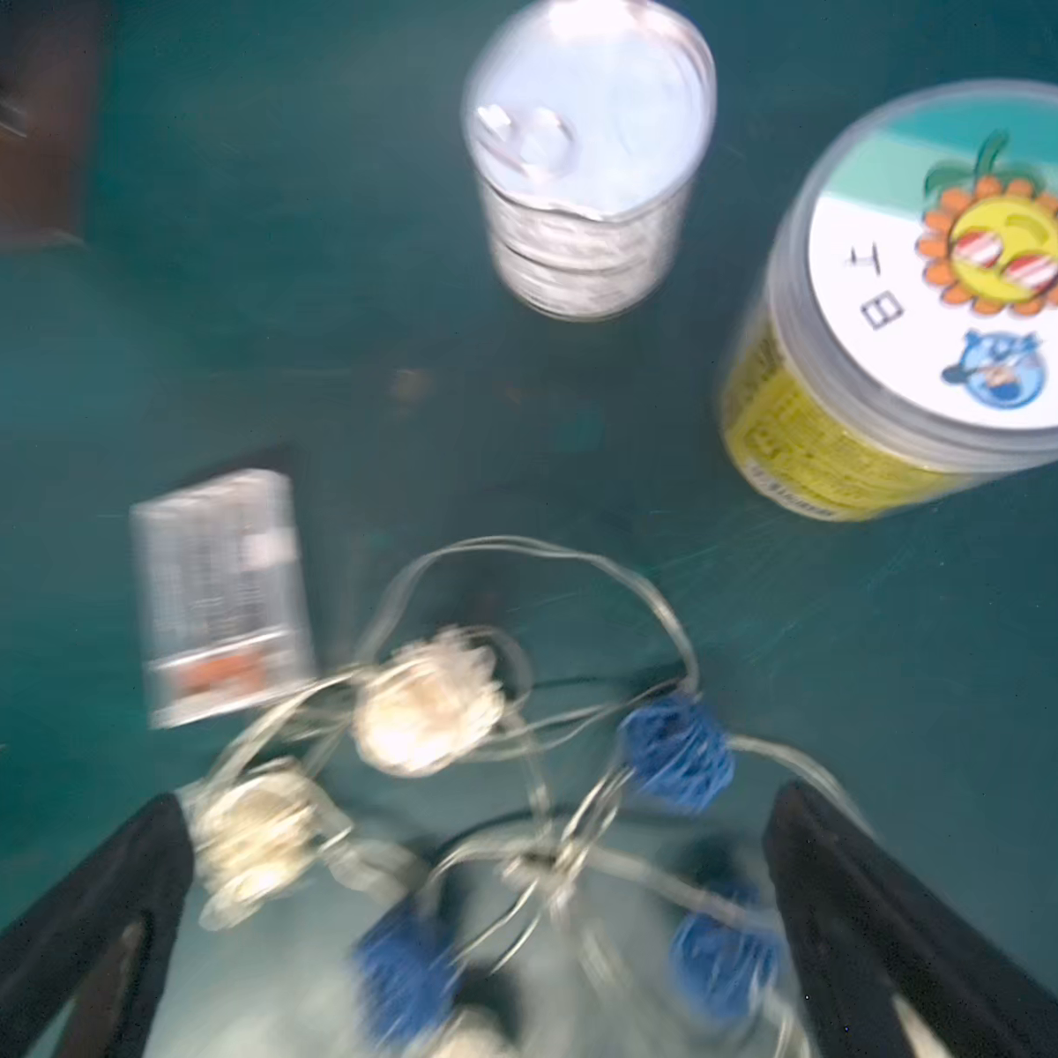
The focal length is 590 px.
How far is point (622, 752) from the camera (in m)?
0.200
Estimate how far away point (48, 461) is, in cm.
25.6
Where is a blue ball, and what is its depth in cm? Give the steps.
Location: (678, 755)
Endpoints: (638, 785), (715, 721)
Span in pixels = √((715 - 638)² + (785 - 721)²) = 100 px
Real span ≈ 3.1 cm
Distance = focal length · real span / span in pixels = 590 · 3.1 / 100 = 18.3 cm
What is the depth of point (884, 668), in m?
0.194
